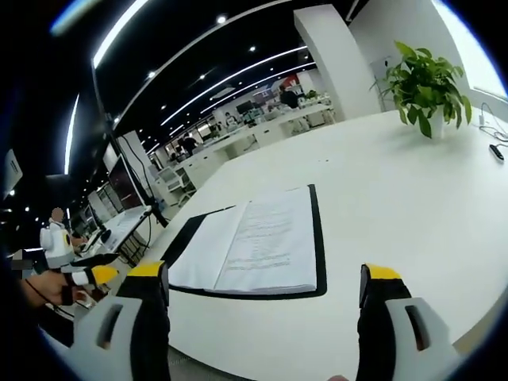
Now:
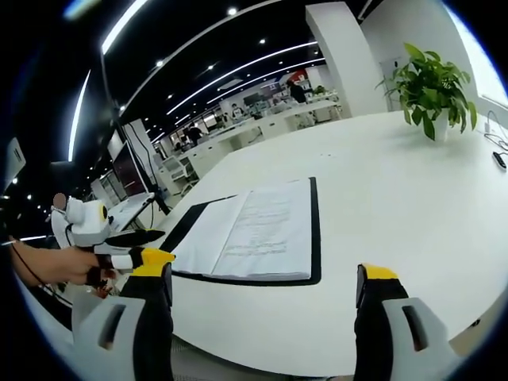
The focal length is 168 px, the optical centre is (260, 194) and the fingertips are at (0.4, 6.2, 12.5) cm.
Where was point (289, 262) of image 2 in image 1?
[293, 274]
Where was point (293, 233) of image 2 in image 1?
[296, 244]
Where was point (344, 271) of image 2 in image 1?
[349, 281]
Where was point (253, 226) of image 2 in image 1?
[254, 238]
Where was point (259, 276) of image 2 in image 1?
[263, 290]
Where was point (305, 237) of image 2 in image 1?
[308, 248]
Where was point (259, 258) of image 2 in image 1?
[262, 271]
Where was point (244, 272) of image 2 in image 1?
[247, 286]
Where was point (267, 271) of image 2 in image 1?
[272, 284]
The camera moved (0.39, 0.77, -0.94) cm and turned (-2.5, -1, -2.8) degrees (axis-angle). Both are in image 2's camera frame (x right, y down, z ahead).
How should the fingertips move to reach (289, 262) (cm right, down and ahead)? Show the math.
Same point in image 1: (293, 274)
Lens distortion: small
Without the rotation = (293, 274) rotated by (2.5, 1, 2.8) degrees = (292, 267)
Disparity in y = 267 - 262 = 5 px, too small to triangulate
Depth ≈ 25.0 cm
Right of the camera ≈ 4.6 cm
Down from the camera ≈ 10.9 cm
From the fingertips = (right, down, depth) - fingertips = (4.6, 10.9, 25.0) - (0.4, 6.2, 12.5) = (4.2, 4.7, 12.5) cm
Would the fingertips close on that exact spot? no
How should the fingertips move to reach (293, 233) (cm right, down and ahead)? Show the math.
Same point in image 1: (296, 244)
Lens distortion: small
Without the rotation = (296, 244) rotated by (2.5, 1, 2.8) degrees = (296, 238)
Disparity in y = 238 - 233 = 5 px, too small to triangulate
Depth ≈ 30.3 cm
Right of the camera ≈ 6.2 cm
Down from the camera ≈ 7.4 cm
From the fingertips = (right, down, depth) - fingertips = (6.2, 7.4, 30.3) - (0.4, 6.2, 12.5) = (5.8, 1.2, 17.8) cm
Would the fingertips close on that exact spot? no
